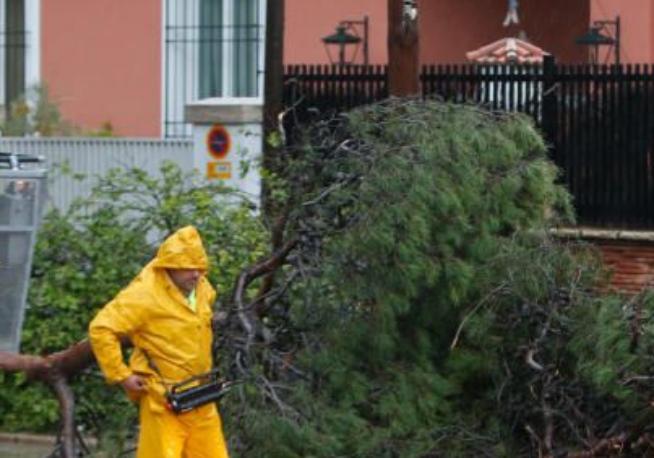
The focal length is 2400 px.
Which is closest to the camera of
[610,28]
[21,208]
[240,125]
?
[21,208]

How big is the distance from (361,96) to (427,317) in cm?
697

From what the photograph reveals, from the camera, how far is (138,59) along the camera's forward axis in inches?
975

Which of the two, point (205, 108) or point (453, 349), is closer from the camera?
point (453, 349)

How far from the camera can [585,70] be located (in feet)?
60.2

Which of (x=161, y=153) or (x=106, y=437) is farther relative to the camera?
(x=161, y=153)

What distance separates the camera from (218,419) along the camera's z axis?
36.5ft

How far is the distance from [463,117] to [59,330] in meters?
4.58

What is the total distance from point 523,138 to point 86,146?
29.2 ft

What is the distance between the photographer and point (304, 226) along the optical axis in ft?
40.6

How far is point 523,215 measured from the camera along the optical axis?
477 inches

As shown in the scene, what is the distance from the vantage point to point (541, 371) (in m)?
11.2

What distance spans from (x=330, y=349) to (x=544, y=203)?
139 centimetres

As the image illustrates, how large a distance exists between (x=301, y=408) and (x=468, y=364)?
85 cm

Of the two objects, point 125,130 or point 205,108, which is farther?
point 125,130

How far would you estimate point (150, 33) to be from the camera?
24.7m

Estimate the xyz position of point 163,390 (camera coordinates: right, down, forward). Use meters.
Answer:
(-0.75, 0.74, 10.93)

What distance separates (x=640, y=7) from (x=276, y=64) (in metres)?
4.70

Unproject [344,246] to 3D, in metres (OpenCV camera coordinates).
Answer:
(0.09, 0.08, 11.84)

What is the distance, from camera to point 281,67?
58.8 ft

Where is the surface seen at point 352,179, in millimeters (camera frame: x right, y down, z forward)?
(132, -251, 12208)

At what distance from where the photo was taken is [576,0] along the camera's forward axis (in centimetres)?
2378

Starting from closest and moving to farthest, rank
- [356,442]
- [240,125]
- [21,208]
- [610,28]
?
[356,442] → [21,208] → [240,125] → [610,28]
